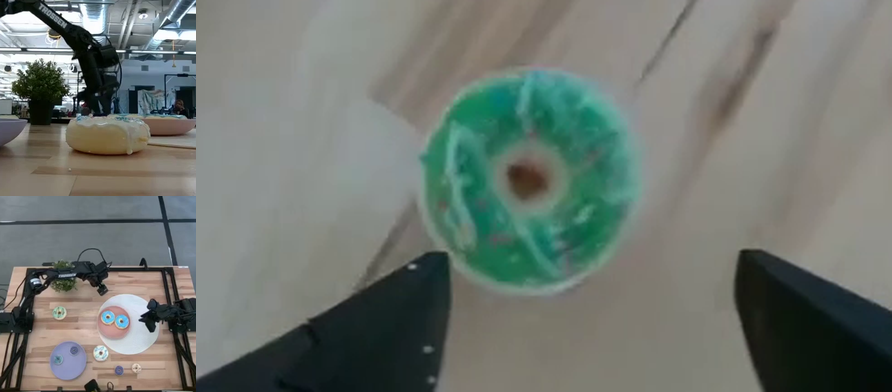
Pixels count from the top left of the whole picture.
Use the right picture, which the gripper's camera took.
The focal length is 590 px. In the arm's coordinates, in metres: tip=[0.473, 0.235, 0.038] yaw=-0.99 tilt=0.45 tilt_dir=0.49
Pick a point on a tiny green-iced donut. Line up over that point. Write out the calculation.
Tiny green-iced donut: pixel (526, 180)
Where the gripper would land: (588, 275)
Error right in the image ≈ -0.013 m
Error up in the image ≈ 0.020 m
Image right, in the arm's axes = (cos(yaw), sin(yaw)) = (cos(-0.99), sin(-0.99)) = (0.549, -0.836)
Image up, in the arm's axes = (-sin(yaw), cos(yaw)) = (0.836, 0.549)
Move = error right * image right + error up * image up = -0.013 * (0.549, -0.836) + 0.020 * (0.836, 0.549) = (0.010, 0.022) m
Target = tip + move = (0.473, 0.235) + (0.010, 0.022) = (0.483, 0.257) m
Length of the move = sqrt(0.010^2 + 0.022^2) = 0.024 m
Lined up before the move (within 0.02 m)? 0.024 >= 0.02, so no
